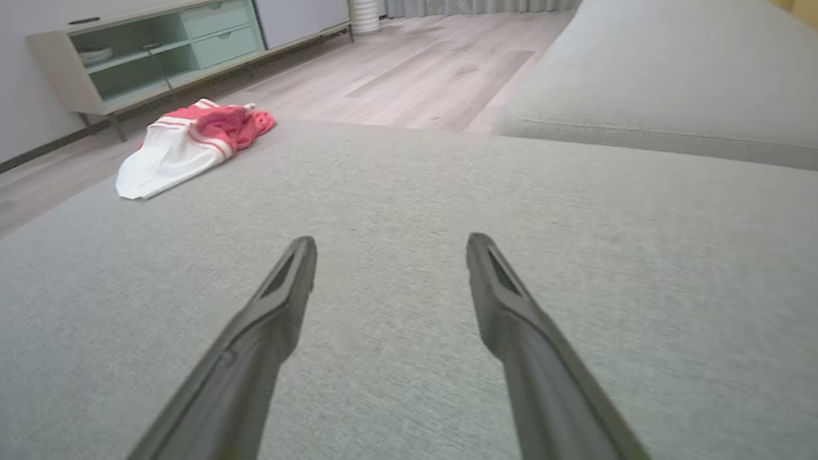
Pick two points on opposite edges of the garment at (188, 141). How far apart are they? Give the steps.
Physical span ≈ 18.7 cm
Opposite edges: (117, 177), (255, 108)
Span in the image = √((255 − 117)² + (177 − 108)²) = 154 px
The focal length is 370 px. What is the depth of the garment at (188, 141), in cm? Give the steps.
Distance from the camera = focal length × physical span ÷ span in the image = 370 × 18.7 ÷ 154 = 44.9 cm
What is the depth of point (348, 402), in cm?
18.9
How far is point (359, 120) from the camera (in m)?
1.59
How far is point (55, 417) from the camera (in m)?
0.22
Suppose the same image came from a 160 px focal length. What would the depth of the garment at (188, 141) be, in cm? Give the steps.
Distance from the camera = focal length × physical span ÷ span in the image = 160 × 18.7 ÷ 154 = 19.4 cm
